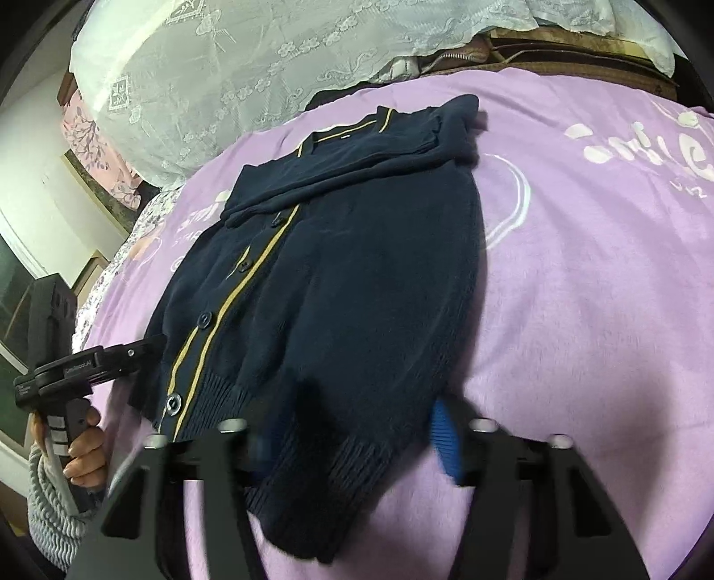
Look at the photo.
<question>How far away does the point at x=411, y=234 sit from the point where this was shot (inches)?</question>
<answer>The point at x=411, y=234 sits about 6.2 in away.</answer>
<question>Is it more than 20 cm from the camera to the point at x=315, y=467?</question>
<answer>no</answer>
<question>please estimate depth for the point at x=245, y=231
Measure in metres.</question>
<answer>Approximately 0.268 m.</answer>
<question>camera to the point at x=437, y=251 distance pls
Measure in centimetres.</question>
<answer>Around 14.2 cm.</answer>
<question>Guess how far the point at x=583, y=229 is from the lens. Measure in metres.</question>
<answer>About 0.113 m from the camera.</answer>
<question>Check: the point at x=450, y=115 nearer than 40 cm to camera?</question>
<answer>yes</answer>
